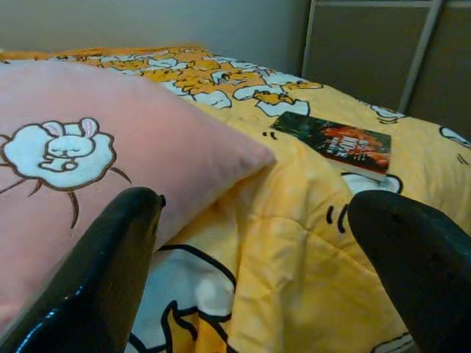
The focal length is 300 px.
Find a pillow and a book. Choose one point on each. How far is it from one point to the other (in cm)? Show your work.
Pillow: pixel (89, 132), depth ≈ 24.5 cm
Book: pixel (360, 151), depth ≈ 48.4 cm
Difference across the image ≈ 31.9 cm
Depth difference = 48.4 - 24.5 = 23.9 cm
Distance = √(difference across the image² + depth difference²) = √(31.9² + 23.9²) = 39.9 cm
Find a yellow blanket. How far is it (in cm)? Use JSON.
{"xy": [267, 273], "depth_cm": 28.5}
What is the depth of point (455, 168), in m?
0.515
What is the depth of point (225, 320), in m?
0.279
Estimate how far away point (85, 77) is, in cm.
32.1
